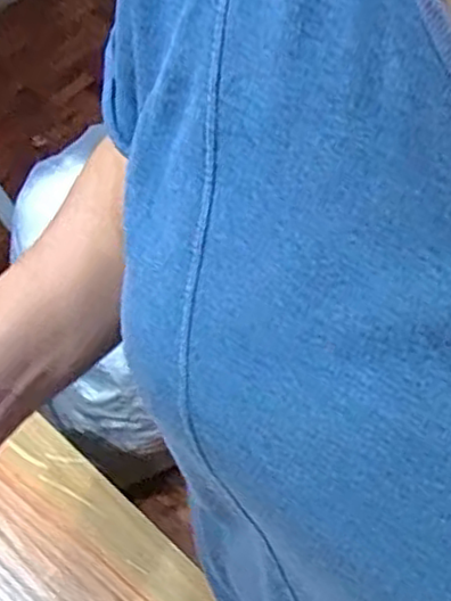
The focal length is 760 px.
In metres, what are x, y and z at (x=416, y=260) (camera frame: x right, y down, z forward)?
(0.048, -0.010, 0.190)

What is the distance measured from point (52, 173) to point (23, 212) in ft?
0.309

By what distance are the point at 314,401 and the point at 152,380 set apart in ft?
0.213

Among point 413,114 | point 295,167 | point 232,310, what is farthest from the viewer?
point 232,310

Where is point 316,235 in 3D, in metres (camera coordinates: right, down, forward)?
(0.025, -0.017, 0.210)

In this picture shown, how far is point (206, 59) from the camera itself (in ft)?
0.721

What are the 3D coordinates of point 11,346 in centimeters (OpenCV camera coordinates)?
(-8.6, 1.9, 30.7)

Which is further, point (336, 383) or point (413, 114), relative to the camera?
point (336, 383)

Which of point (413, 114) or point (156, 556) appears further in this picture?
point (156, 556)

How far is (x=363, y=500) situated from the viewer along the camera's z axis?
0.207 m

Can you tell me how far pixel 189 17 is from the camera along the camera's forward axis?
0.221 m

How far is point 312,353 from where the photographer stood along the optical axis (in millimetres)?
216

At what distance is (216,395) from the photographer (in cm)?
23.6

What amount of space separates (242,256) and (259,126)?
0.037 m

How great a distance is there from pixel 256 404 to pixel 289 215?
0.058 metres

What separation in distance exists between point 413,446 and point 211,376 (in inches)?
2.75

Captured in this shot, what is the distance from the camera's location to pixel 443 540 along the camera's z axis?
19.1cm

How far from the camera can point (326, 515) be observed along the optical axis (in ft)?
0.715

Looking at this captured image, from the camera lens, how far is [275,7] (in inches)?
7.90

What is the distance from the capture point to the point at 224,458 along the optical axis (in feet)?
0.797

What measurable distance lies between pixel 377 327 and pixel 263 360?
0.039 metres

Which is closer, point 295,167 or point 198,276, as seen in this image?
point 295,167

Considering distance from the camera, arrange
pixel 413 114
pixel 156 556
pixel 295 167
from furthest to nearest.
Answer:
pixel 156 556 > pixel 295 167 > pixel 413 114
